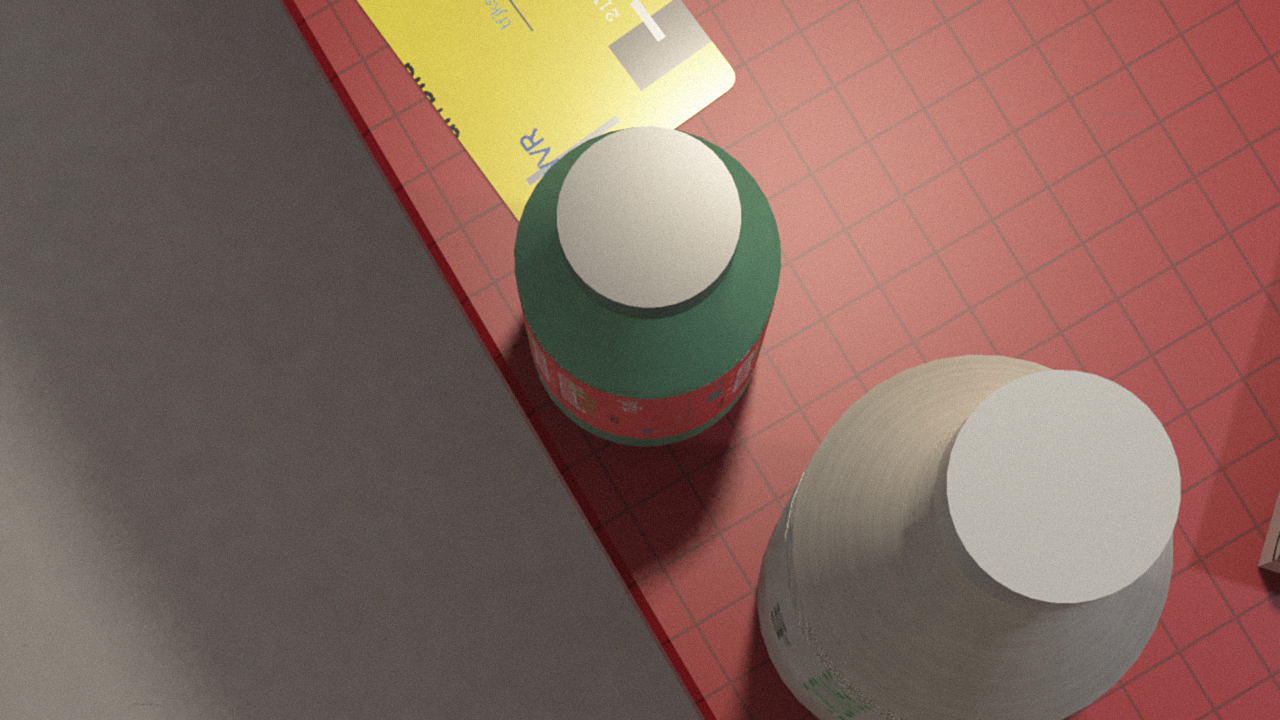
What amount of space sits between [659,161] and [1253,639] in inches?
7.49

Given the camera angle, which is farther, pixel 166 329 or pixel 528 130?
pixel 166 329

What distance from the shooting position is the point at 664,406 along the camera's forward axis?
22.42 inches

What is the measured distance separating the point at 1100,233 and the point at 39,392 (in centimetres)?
71.6

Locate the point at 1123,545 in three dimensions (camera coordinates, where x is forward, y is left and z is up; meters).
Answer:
(0.400, -0.062, -0.024)

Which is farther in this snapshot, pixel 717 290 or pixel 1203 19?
pixel 1203 19

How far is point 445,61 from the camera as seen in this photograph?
0.64m

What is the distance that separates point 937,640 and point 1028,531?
6.5cm

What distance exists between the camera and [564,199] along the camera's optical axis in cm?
51.0

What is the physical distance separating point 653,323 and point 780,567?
0.05m

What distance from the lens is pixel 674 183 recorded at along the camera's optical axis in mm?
510

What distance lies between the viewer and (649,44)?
64.5 centimetres

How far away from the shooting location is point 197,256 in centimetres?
127.8

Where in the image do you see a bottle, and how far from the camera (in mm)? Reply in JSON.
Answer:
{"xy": [646, 283], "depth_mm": 508}

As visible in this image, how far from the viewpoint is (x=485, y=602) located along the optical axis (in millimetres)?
1260

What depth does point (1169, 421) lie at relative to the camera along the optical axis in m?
0.64

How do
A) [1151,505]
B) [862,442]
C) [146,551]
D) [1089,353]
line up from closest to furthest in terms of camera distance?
[1151,505]
[862,442]
[1089,353]
[146,551]

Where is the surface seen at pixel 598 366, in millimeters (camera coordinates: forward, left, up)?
(541, 7, -1)
